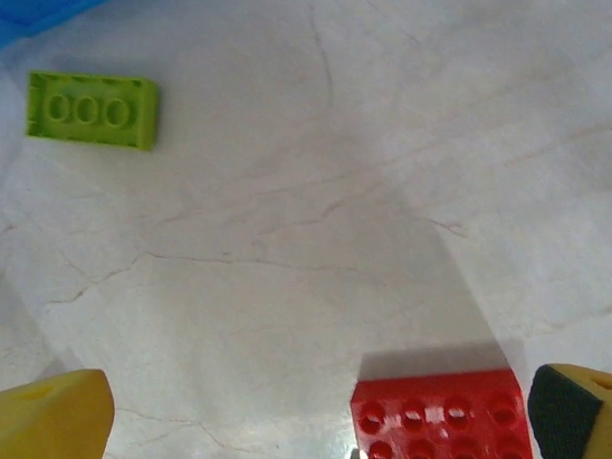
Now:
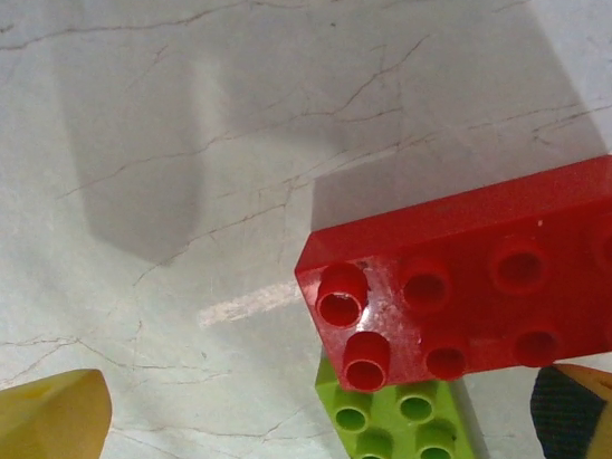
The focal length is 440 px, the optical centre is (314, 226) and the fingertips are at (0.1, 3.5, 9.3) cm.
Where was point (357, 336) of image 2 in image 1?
[377, 442]
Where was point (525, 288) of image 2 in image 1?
[461, 430]
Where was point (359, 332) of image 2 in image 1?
[378, 440]
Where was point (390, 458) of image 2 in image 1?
out of view
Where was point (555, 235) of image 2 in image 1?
[477, 404]
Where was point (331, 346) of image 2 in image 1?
[363, 446]
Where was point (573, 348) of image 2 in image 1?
out of view
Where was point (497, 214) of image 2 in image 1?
[452, 388]
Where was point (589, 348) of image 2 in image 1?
out of view
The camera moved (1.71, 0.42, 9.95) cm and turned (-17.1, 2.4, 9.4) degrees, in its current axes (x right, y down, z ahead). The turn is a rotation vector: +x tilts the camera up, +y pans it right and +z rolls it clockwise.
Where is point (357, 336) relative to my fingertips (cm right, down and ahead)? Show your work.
Match in image 1: (377, 442)
Lens distortion: small
Corrected for the turn = (377, 442) rotated by (17.1, -2.4, -9.4) degrees = (375, 286)
Disparity in y = 286 − 336 = -50 px
Pixels from centre = 286 − 226 = 60 px
Depth = (focal length × move down − pixels from centre × move ahead) / disparity = (440 × 0.42 − 60 × 9.95) / (-50) = (184.8 − 597) / (-50) = -412.2 / (-50) = 8.2 cm
Right of the camera = (x − centre x) × depth / focal length = (357 − 314) × 8.2 / 440 = 0.8 cm
Down from the camera = (y − centre y) × depth / focal length = (336 − 226) × 8.2 / 440 = 2.0 cm
From the fingertips = (right, down, depth) − fingertips = (0.8, 2.0, 8.2) − (0.1, 3.5, 9.3) = (0.7, -1.5, -1.1) cm
Is that point where the fingertips would close? maybe
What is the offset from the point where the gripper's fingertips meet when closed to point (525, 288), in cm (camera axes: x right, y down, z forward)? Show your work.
Match in image 1: (461, 430)
Lens distortion: small
Corrected for the turn = (461, 430) rotated by (17.1, -2.4, -9.4) degrees = (449, 263)
Disparity in x = 449 − 525 = -76 px
Pixels from centre = 449 − 314 = 135 px
Depth = (focal length × move right − pixels from centre × move ahead) / disparity = (440 × 1.71 − 135 × 9.95) / (-76) = (752.4 − 1343.25) / (-76) = -590.85 / (-76) = 7.8 cm
Right of the camera = (x − centre x) × depth / focal length = (525 − 314) × 7.8 / 440 = 3.7 cm
Down from the camera = (y − centre y) × depth / focal length = (288 − 226) × 7.8 / 440 = 1.1 cm
From the fingertips = (right, down, depth) − fingertips = (3.7, 1.1, 7.8) − (0.1, 3.5, 9.3) = (3.6, -2.4, -1.5) cm
Is that point where the fingertips would close? no
